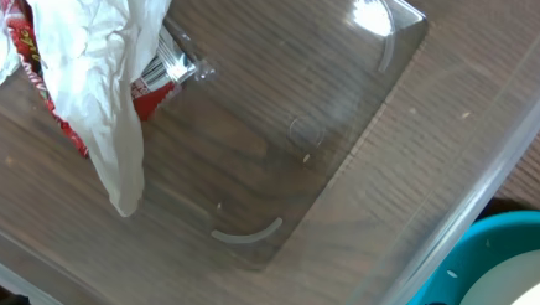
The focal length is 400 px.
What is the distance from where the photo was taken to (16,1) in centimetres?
16.8

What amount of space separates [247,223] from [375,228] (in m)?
0.069

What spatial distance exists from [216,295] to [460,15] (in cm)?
19.3

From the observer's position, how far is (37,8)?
161 millimetres

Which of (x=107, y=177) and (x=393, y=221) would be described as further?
(x=393, y=221)

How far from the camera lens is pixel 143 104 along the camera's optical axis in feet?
0.655

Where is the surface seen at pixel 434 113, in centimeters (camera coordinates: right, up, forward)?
(8.3, 2.0, 21.7)

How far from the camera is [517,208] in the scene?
0.733 feet

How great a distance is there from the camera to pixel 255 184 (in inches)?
8.49

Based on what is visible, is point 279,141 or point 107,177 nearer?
point 107,177

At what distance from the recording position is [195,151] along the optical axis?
0.213m

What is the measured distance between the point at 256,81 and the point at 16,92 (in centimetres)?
12.9

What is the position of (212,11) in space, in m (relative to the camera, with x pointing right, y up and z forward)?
(-0.030, 0.071, 0.206)

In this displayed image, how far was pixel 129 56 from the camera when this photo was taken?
17.3 centimetres

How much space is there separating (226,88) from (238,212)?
0.217 ft

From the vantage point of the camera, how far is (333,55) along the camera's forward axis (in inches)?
8.32

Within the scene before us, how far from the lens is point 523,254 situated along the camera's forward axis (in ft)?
0.673

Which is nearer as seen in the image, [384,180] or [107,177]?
[107,177]

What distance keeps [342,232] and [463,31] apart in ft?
0.388

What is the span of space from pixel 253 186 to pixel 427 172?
0.301 ft

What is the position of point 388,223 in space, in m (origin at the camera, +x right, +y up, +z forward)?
(0.063, -0.039, 0.221)
